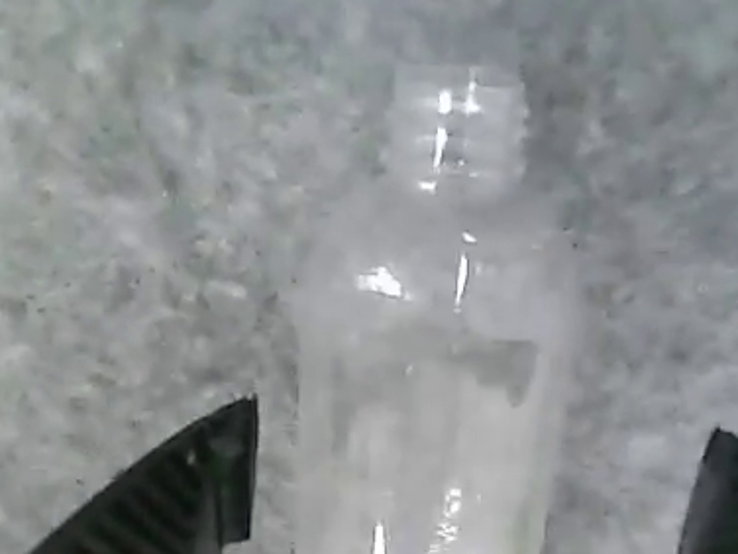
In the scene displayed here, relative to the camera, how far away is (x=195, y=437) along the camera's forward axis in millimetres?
123

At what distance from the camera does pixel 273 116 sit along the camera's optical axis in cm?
14.6

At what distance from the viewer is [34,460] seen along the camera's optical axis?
17.1 centimetres

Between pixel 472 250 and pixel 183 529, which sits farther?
pixel 472 250

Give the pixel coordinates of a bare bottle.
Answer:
(432, 448)

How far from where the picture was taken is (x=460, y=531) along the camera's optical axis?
0.580ft

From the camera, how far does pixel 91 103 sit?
0.478ft

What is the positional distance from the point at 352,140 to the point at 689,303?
67 millimetres

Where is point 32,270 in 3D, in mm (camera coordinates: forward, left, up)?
(156, 60, 1)

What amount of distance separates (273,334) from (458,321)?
0.034 m

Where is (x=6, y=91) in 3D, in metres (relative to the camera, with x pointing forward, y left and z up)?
(0.145, 0.059, 0.030)

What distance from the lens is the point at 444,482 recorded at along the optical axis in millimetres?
171

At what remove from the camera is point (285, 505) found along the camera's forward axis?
0.176m

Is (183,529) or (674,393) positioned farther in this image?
(674,393)

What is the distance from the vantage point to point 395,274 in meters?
0.156

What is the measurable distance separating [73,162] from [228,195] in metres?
0.026

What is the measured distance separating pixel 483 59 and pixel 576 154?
0.022 m
